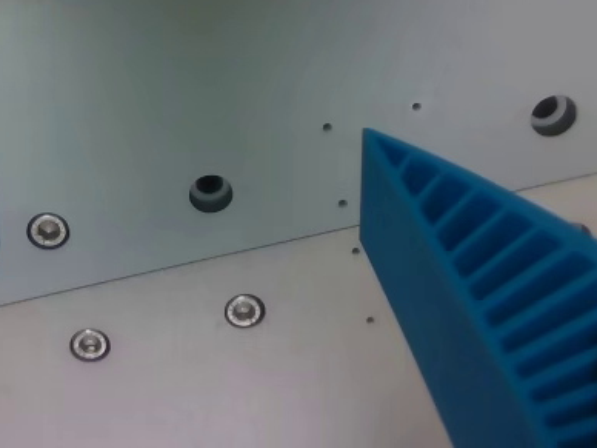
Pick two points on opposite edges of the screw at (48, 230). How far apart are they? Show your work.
Physical size ≈ 1.7 cm
Edges: (26, 230), (68, 230)
Size in pixels = 68 - 26 = 42 px
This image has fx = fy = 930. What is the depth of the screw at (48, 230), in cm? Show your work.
Depth = focal length · physical size / size in pixels = 930 · 1.7 / 42 = 37.6 cm
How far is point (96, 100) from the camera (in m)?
0.360
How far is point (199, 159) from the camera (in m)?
0.375
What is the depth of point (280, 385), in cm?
43.0
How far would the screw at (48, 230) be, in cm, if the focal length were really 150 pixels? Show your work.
Depth = focal length · physical size / size in pixels = 150 · 1.7 / 42 = 6.1 cm
